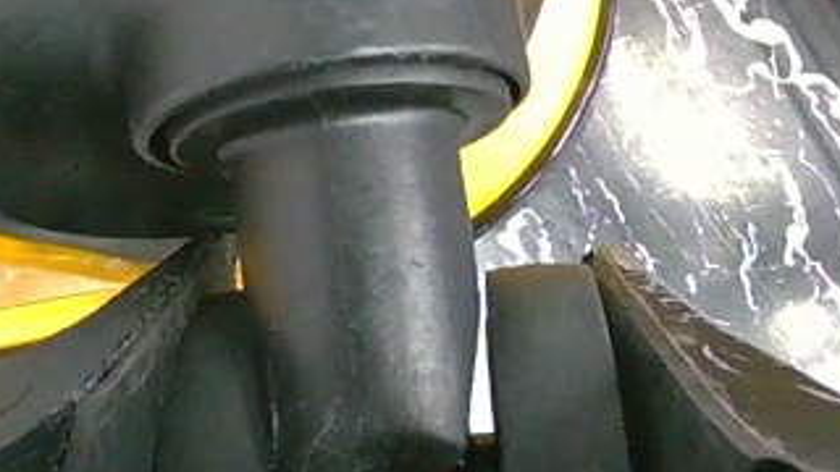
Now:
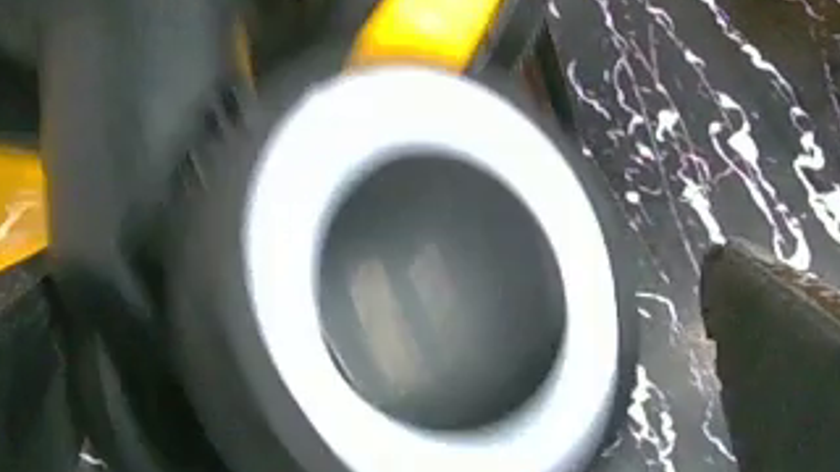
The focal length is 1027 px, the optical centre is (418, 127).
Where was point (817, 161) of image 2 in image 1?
out of view
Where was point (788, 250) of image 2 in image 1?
[682, 44]
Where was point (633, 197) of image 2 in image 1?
out of view
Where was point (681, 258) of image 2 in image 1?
hidden
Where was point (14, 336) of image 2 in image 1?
on the gripper
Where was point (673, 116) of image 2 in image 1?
out of view
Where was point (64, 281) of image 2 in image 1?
on the gripper
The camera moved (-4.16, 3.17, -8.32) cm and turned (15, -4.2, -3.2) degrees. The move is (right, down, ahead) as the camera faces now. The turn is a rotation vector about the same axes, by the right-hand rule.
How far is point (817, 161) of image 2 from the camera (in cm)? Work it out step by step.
Same point in image 1: out of view, so can't triangulate
Estimated depth ≈ 60.7 cm
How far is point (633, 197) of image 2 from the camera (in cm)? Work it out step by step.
Same point in image 1: out of view, so can't triangulate
Estimated depth ≈ 57.7 cm
